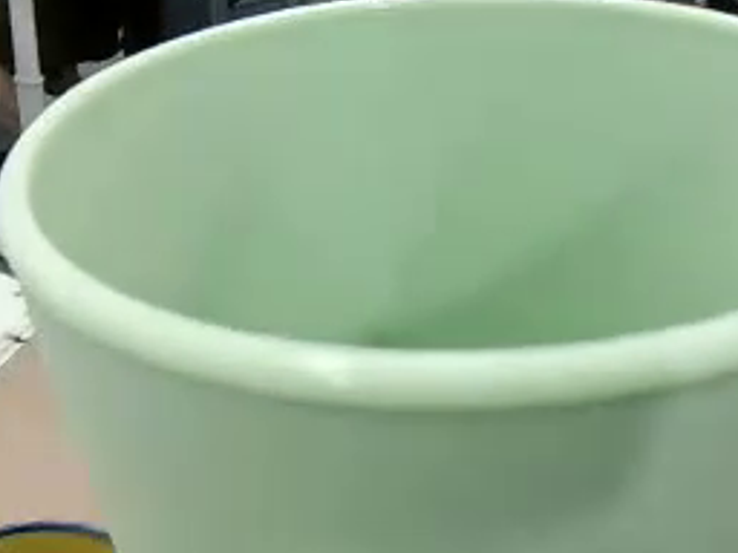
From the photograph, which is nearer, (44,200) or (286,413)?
(286,413)

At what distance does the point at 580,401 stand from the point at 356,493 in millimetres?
15

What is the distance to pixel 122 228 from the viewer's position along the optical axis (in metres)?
0.103

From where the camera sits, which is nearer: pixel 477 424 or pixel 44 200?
pixel 477 424

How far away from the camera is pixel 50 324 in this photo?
0.070 m

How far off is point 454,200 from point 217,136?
0.032 meters

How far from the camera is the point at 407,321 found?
0.444 ft

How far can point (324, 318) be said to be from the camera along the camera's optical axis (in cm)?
13.0

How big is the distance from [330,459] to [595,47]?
0.072 m

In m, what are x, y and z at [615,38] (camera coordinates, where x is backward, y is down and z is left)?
(-0.114, -0.027, -0.028)

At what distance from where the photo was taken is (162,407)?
0.212 feet

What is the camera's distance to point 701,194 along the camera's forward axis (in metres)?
0.114

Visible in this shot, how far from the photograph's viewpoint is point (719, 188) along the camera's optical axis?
0.111m

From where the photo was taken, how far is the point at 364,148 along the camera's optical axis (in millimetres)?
123

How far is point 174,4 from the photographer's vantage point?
164.4 centimetres

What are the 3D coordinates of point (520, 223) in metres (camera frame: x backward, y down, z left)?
(-0.128, -0.007, -0.019)

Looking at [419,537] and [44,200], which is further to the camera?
[44,200]

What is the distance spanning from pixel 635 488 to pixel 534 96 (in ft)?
0.229

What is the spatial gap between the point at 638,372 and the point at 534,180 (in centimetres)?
7.2

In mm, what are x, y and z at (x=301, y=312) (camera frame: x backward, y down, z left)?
(-128, 4, 8)
